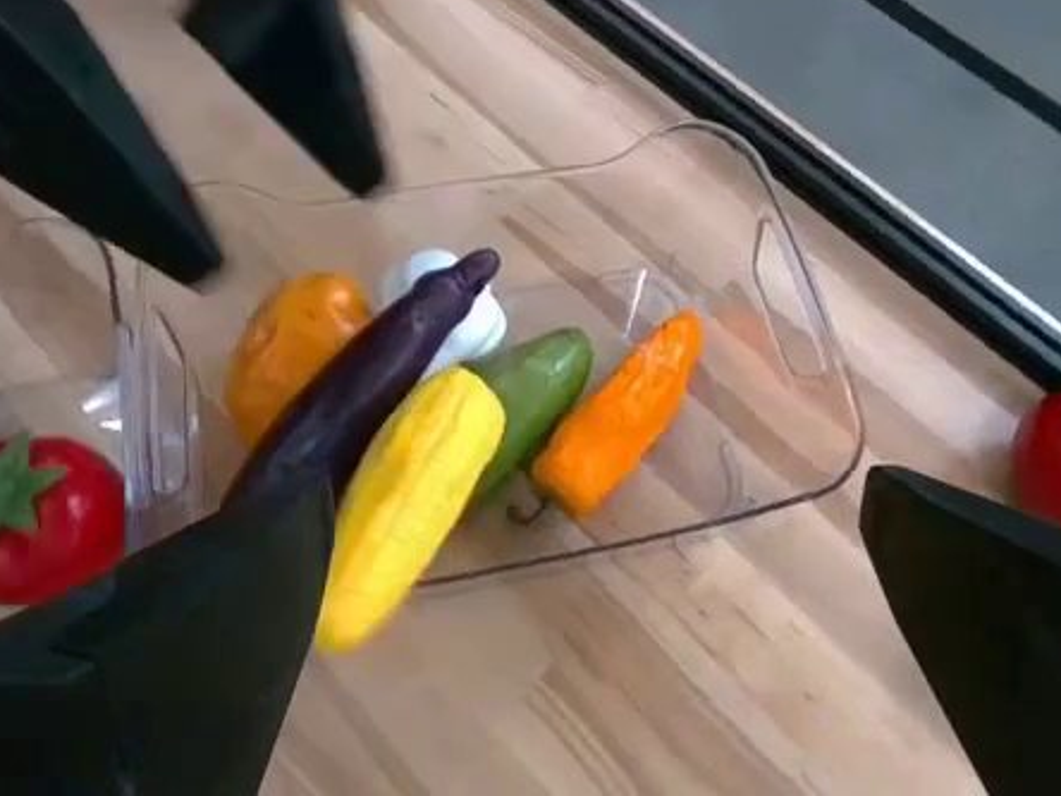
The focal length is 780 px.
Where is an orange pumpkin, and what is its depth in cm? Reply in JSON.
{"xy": [304, 321], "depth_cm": 33.4}
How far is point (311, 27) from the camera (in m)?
0.19
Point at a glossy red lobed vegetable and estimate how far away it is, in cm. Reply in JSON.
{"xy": [25, 524], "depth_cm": 29.3}
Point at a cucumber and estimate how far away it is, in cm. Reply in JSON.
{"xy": [534, 374], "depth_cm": 35.5}
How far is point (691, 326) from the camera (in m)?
0.39
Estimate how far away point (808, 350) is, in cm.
41.2
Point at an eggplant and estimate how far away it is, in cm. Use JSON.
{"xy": [316, 438], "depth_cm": 29.4}
